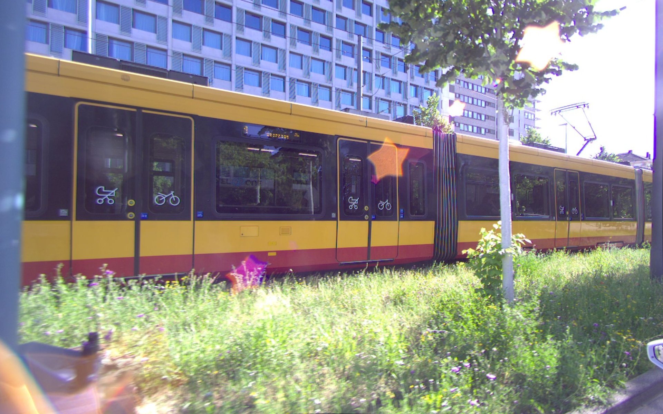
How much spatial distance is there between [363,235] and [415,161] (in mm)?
2187

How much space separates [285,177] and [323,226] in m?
1.12

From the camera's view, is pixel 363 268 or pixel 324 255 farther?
pixel 363 268

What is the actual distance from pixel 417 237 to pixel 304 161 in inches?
127

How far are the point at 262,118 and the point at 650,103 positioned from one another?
25.4 feet

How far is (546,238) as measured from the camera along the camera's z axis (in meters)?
10.3

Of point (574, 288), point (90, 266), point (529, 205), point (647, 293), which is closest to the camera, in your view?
point (90, 266)

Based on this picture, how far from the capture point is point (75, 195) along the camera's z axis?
4531 mm

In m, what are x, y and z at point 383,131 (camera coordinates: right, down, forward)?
(1.04, -1.59, 7.22)

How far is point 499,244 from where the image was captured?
4449 mm

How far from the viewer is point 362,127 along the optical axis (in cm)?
695

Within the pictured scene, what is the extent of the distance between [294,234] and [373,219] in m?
1.77

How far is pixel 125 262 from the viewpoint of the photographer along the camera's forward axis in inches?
190

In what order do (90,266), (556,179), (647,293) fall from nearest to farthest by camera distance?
(90,266) < (647,293) < (556,179)

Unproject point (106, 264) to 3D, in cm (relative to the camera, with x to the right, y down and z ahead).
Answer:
(-318, 74, 476)

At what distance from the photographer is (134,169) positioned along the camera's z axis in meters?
4.97

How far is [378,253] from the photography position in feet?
23.3

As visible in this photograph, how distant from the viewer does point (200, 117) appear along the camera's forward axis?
5404 millimetres

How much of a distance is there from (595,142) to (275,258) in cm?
3372

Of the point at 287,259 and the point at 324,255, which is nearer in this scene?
the point at 287,259

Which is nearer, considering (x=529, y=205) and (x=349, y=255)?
(x=349, y=255)

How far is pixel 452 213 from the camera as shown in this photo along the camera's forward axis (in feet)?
27.1

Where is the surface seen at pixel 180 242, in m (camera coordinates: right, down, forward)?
(-2.35, 0.49, 5.20)
